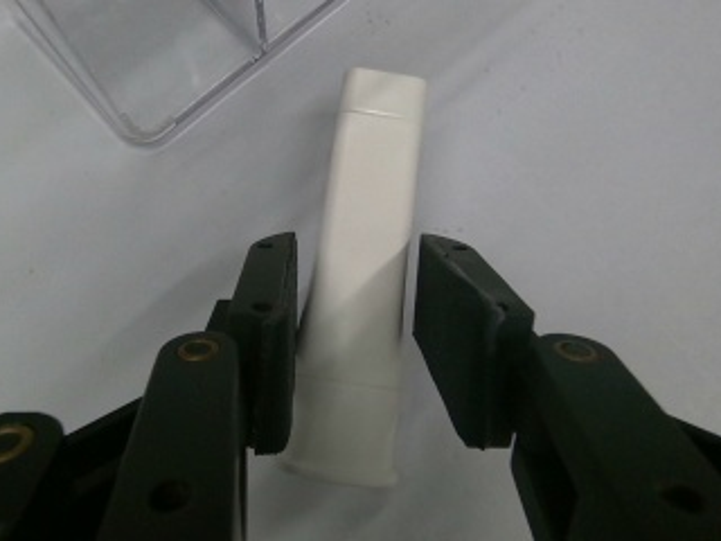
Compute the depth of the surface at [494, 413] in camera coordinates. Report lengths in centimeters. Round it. ~8 centimeters.
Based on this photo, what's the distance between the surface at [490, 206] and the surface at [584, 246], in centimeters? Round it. ~3 centimeters.
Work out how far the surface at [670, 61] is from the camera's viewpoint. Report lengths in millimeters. ~143 millimeters.
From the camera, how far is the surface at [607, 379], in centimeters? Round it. ~7 centimeters.
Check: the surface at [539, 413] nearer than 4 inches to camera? Yes.
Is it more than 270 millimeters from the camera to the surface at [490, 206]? No.
